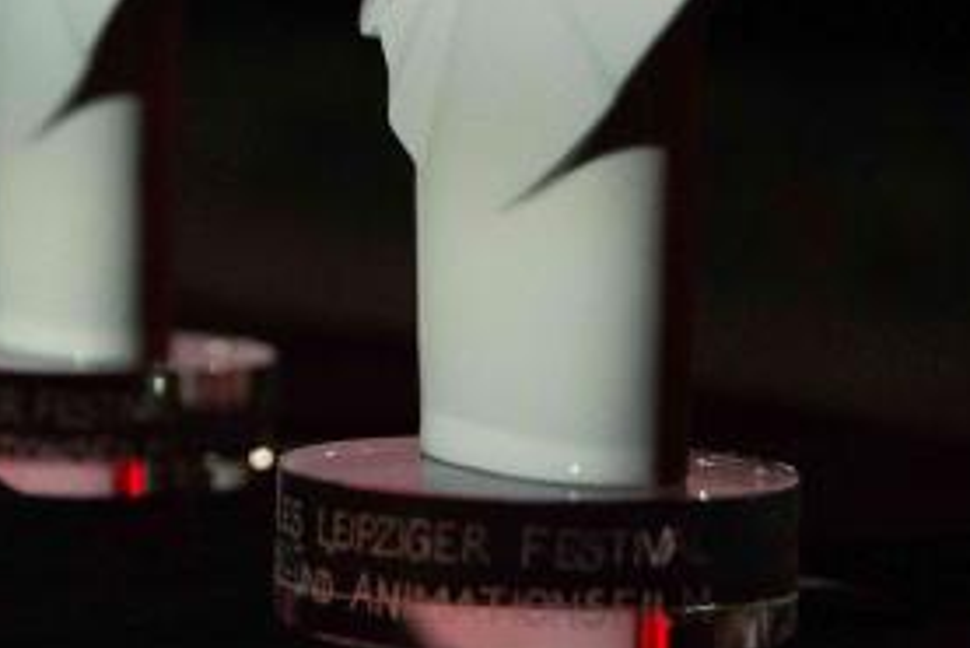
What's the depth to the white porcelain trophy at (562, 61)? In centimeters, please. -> Approximately 107.2 cm.
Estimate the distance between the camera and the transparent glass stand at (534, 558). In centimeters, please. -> Approximately 102.8 cm.
